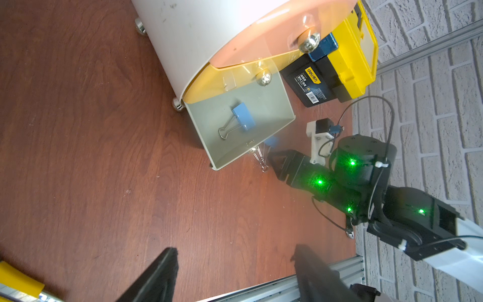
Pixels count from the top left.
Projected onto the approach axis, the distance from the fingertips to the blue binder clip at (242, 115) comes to 11.2 inches.
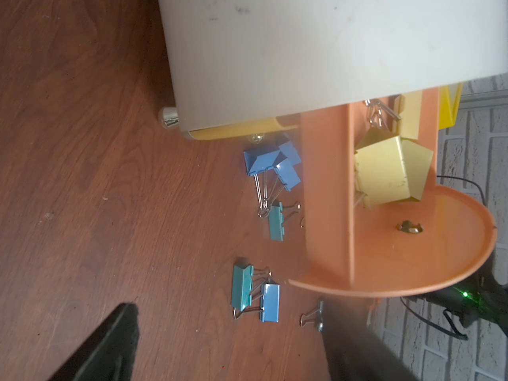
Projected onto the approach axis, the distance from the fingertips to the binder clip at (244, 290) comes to 7.1 inches.
